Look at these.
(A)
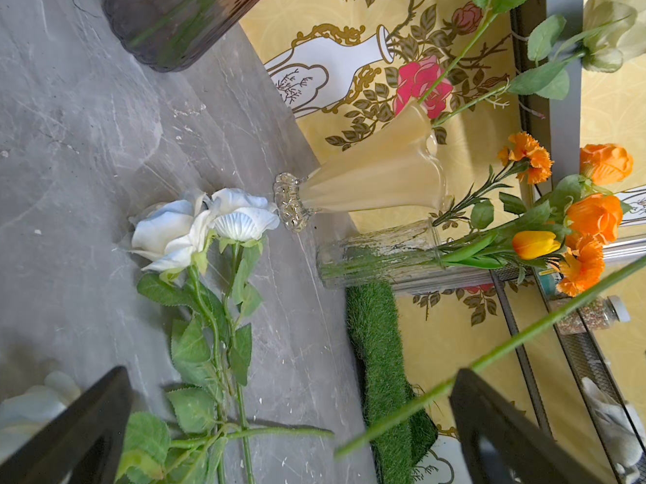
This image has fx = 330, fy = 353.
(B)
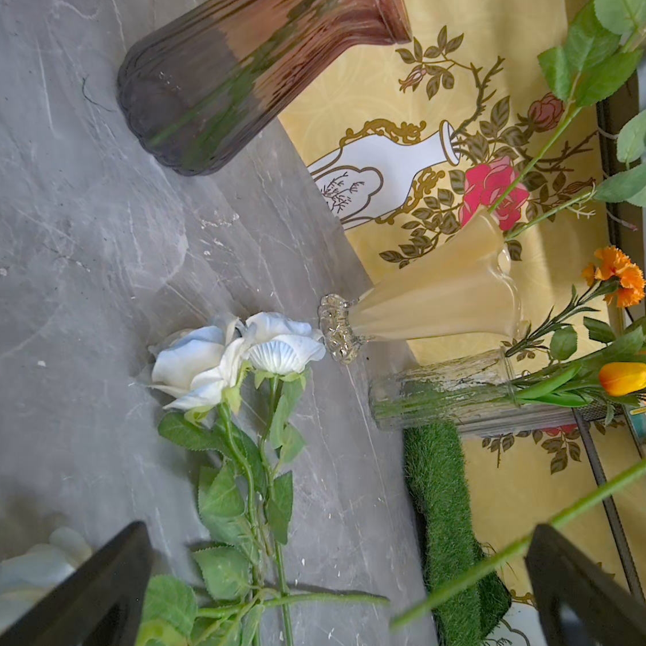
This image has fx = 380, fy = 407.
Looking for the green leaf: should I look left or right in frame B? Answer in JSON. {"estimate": "left"}
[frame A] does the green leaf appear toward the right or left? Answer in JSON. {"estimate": "left"}
